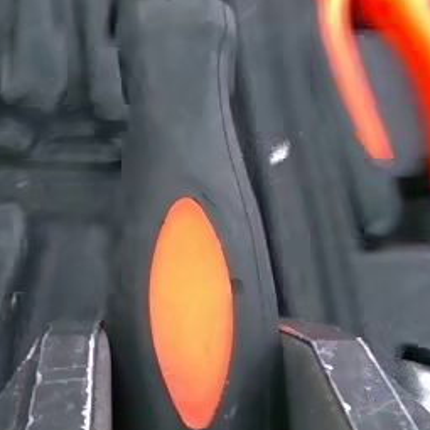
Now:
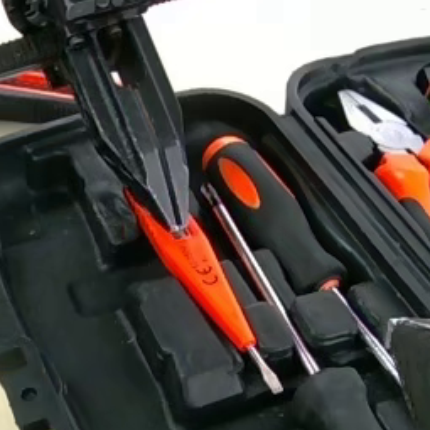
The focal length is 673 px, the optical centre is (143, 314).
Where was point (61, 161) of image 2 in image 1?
out of view
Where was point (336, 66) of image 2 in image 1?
out of view
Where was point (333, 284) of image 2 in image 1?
hidden
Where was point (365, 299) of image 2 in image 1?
hidden
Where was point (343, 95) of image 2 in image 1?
out of view
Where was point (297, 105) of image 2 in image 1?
out of view
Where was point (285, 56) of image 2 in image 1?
out of view
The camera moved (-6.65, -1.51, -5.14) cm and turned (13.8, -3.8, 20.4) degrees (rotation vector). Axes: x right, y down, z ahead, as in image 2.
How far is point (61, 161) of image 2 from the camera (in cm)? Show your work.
Match in image 1: out of view, so can't triangulate
Estimated depth ≈ 27.6 cm
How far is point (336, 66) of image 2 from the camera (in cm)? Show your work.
Match in image 1: out of view, so can't triangulate
Estimated depth ≈ 30.7 cm
